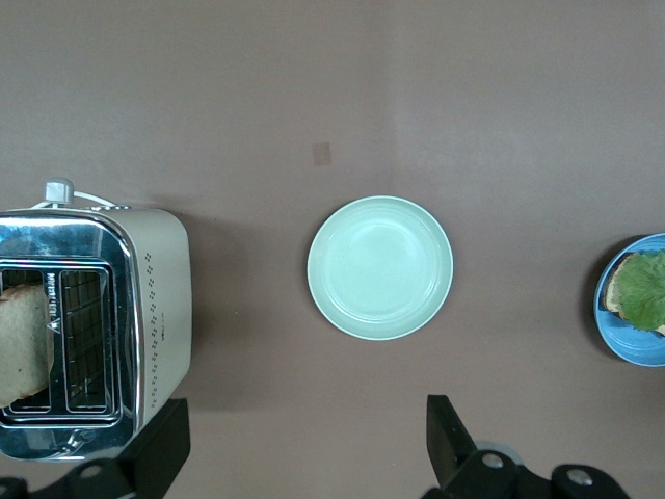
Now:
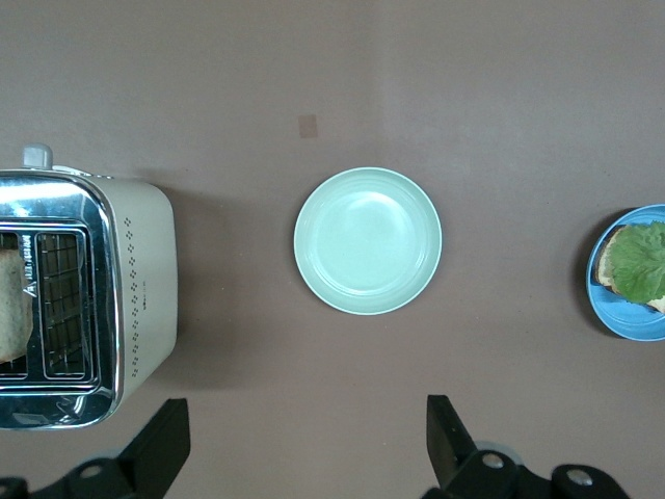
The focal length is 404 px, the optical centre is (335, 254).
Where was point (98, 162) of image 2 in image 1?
[114, 189]
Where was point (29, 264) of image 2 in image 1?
[53, 301]
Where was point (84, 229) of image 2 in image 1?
[107, 267]
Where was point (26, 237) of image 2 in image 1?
[50, 275]
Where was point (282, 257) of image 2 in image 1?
[294, 282]
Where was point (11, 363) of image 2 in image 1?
[34, 396]
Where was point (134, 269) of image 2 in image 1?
[154, 303]
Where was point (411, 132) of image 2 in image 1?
[424, 160]
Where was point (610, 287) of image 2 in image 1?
[618, 313]
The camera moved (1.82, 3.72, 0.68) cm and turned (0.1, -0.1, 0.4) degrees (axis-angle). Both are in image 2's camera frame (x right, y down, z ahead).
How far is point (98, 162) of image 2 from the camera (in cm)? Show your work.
Match in image 1: (114, 189)
Lens distortion: small
With the camera's turn undone = (114, 189) rotated by (-0.1, 0.1, -0.4) degrees = (115, 191)
Disparity in y = 191 - 162 = 29 px
Pixels from centre = 191 - 254 = -63 px
Depth = (focal length * move down - pixels from centre * move ahead) / disparity = (404 * 3.72 - (-63) * 0.68) / 29 = (1502.88 - (-42.84)) / 29 = 1545.72 / 29 = 53.3 cm
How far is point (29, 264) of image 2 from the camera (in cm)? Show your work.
Match in image 1: (53, 301)
Lens distortion: small
With the camera's turn undone = (53, 301) rotated by (-0.1, 0.1, -0.4) degrees = (54, 304)
Disparity in y = 304 - 264 = 40 px
Pixels from centre = 304 - 254 = 50 px
Depth = (focal length * move down - pixels from centre * move ahead) / disparity = (404 * 3.72 - 50 * 0.68) / 40 = (1502.88 - 34) / 40 = 1468.88 / 40 = 36.7 cm
